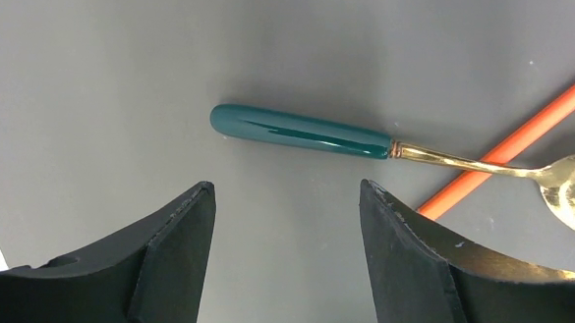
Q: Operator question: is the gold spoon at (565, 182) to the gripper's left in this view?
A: no
